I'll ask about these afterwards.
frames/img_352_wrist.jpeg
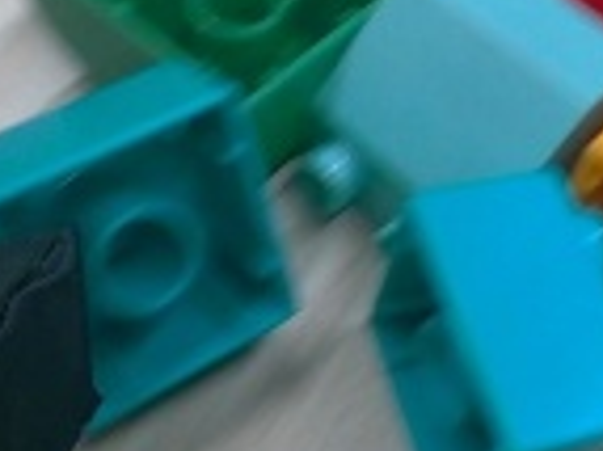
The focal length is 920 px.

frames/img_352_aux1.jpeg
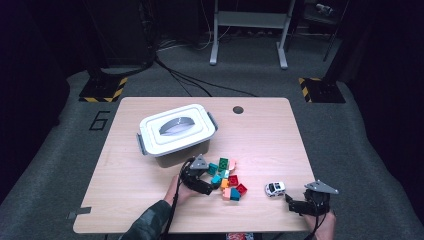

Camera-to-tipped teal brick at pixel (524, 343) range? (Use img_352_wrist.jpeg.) 95mm.
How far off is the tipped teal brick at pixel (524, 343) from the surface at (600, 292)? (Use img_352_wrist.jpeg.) 11mm.
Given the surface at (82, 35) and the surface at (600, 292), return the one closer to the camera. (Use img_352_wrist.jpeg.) The surface at (600, 292).
